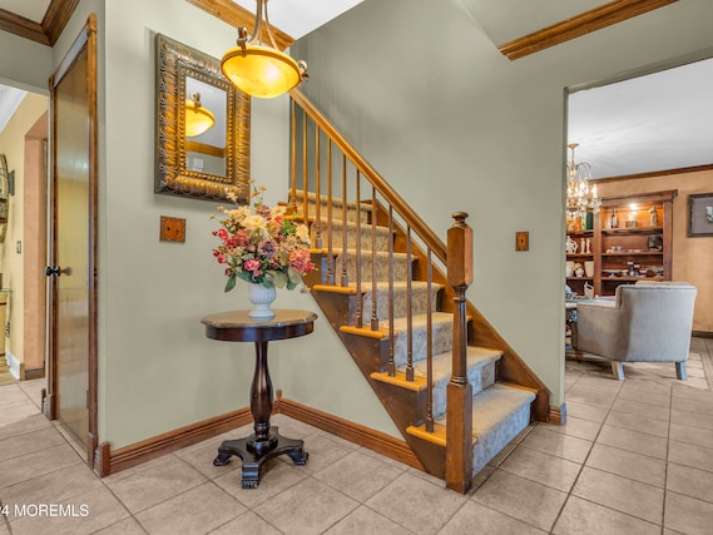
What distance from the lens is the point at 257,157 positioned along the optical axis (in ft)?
8.11

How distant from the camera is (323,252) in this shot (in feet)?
7.60

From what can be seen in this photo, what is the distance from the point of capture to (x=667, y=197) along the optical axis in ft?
19.4

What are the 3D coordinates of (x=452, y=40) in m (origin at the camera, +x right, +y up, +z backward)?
(0.72, 1.70, -2.86)

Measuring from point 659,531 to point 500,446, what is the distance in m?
0.71

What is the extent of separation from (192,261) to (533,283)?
6.80ft

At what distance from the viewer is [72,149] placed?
2.19 m

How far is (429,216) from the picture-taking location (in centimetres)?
299

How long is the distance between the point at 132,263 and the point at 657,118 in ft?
16.7

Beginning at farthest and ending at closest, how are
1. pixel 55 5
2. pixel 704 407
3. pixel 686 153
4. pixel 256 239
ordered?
1. pixel 686 153
2. pixel 704 407
3. pixel 55 5
4. pixel 256 239

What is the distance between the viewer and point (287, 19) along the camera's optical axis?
255 centimetres

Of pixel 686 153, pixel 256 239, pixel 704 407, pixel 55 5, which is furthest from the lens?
pixel 686 153

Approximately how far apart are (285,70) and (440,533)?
2.11 metres

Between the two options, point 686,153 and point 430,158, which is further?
point 686,153

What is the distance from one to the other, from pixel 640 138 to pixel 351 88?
3706 millimetres

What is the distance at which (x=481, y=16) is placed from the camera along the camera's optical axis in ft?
7.83

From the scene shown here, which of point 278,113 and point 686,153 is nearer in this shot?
point 278,113

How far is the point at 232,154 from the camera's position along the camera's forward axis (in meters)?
2.30

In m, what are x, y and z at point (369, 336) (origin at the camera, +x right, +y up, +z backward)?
(0.07, -0.36, -2.03)

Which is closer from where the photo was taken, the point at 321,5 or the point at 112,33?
the point at 112,33

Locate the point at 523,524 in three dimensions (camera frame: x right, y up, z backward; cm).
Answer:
(64, -99, -146)

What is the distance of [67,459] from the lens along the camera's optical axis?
6.53 ft

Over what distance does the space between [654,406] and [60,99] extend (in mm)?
4448
